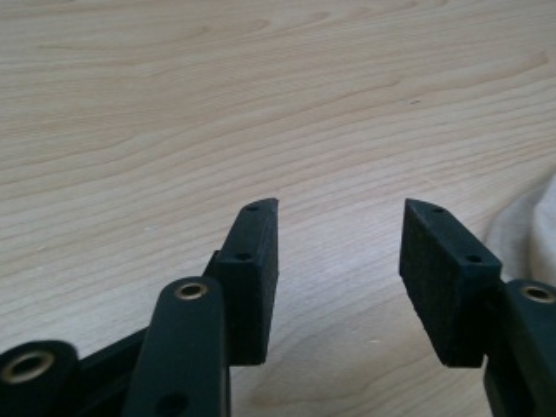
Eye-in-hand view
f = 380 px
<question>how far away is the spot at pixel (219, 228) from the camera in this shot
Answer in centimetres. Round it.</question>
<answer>Approximately 15 cm.</answer>
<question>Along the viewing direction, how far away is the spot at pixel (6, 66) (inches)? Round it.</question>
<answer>Approximately 8 in.</answer>
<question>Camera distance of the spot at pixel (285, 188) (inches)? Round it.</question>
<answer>Approximately 7 in.</answer>
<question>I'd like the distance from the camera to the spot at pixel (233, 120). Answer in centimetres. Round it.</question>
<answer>Approximately 20 cm.</answer>
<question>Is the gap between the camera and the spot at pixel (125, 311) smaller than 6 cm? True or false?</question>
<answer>False.</answer>
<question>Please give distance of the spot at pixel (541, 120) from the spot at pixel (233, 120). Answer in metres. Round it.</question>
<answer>Approximately 0.18 m.</answer>
